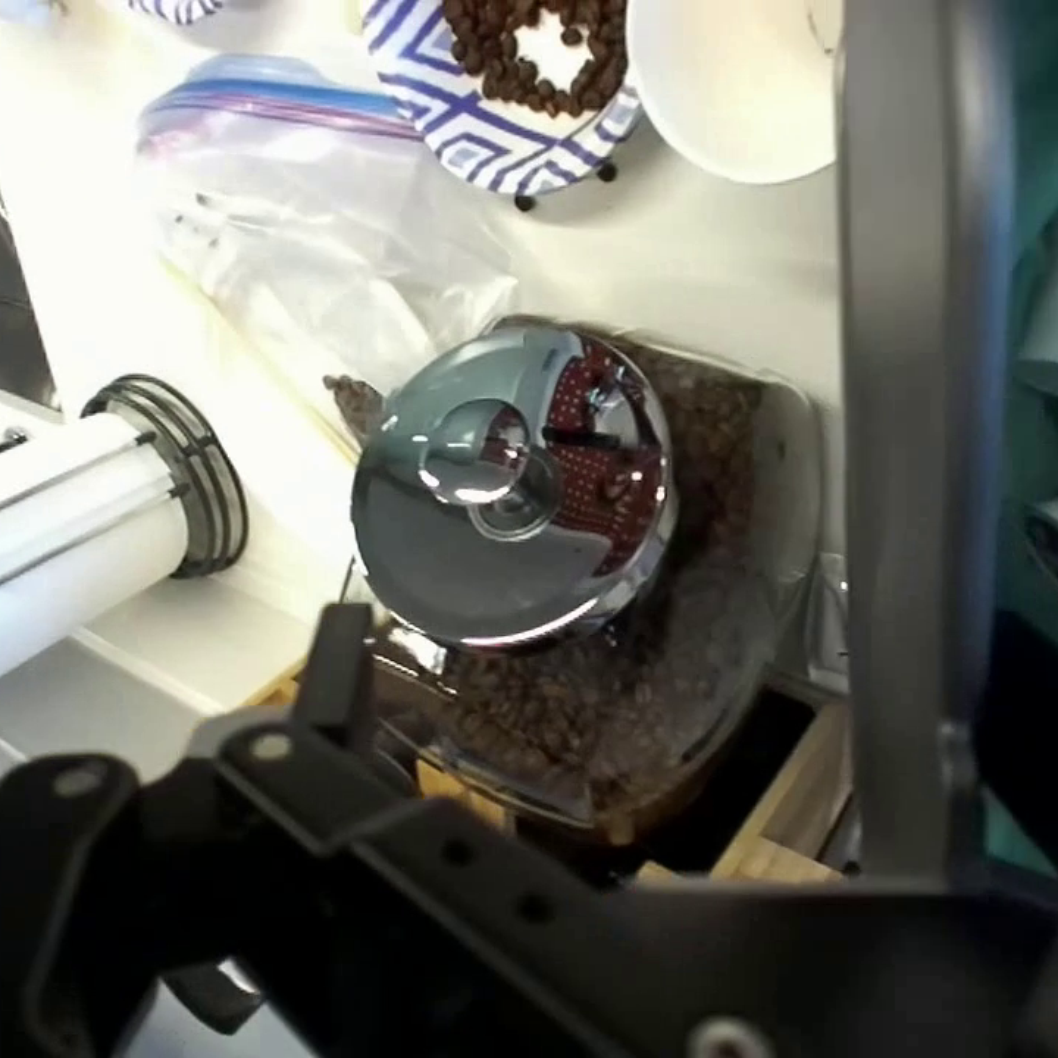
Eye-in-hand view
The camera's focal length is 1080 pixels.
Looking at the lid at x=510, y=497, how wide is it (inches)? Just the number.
4.8

